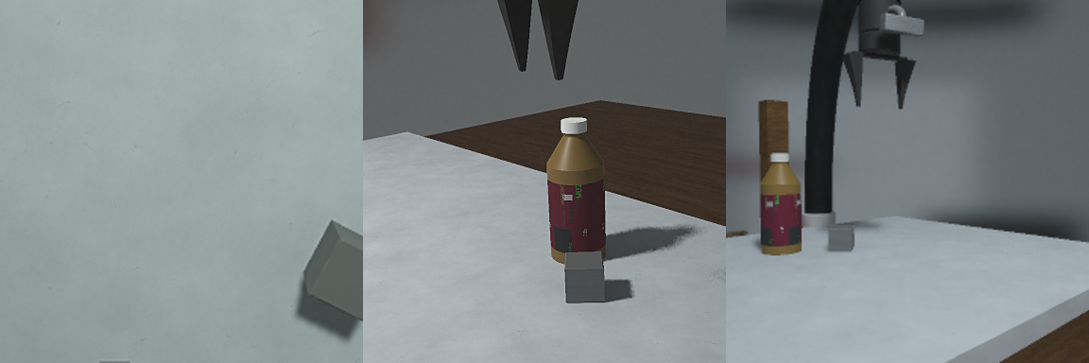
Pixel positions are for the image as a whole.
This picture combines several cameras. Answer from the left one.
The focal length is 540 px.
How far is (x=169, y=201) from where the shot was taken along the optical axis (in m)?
0.363

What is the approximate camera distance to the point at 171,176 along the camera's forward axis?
1.180ft

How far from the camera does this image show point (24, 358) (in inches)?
15.69

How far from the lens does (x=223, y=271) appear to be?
0.367 metres

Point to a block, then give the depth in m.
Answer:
[350, 272], 0.314 m

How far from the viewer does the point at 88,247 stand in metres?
0.377
